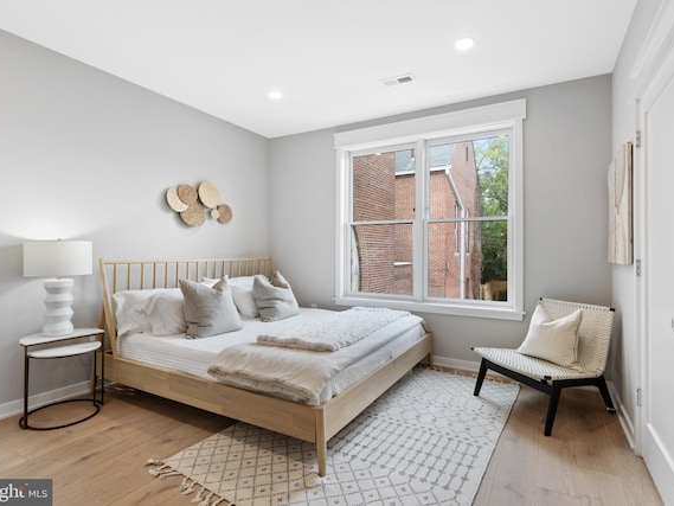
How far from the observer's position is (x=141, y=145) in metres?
3.40

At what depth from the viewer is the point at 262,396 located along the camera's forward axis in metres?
2.12

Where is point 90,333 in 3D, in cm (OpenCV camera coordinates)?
(-185, 61, 275)

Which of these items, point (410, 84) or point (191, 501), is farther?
point (410, 84)

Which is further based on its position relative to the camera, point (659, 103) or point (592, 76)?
point (592, 76)

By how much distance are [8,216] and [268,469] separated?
8.29 ft

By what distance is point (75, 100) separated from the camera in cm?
295

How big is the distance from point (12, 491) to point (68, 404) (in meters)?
1.10

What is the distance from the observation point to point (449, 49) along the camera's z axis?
259 cm

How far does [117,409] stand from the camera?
9.09 ft

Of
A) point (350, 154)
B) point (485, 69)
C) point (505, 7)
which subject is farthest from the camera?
point (350, 154)

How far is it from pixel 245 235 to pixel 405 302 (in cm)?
213

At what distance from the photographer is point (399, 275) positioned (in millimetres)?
4019

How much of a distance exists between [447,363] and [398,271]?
1.09 metres

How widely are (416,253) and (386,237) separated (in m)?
0.43

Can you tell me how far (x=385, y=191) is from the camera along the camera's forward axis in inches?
162

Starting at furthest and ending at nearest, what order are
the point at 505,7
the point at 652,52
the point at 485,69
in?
the point at 485,69 > the point at 505,7 > the point at 652,52

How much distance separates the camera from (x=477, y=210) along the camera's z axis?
3.56 metres

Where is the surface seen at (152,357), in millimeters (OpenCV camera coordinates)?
(-1382, 783, 2724)

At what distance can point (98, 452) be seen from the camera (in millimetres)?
2180

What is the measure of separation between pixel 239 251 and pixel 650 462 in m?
4.00

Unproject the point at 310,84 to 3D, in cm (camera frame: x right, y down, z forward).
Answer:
(-23, -151, 321)

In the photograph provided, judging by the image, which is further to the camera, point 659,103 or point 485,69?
point 485,69
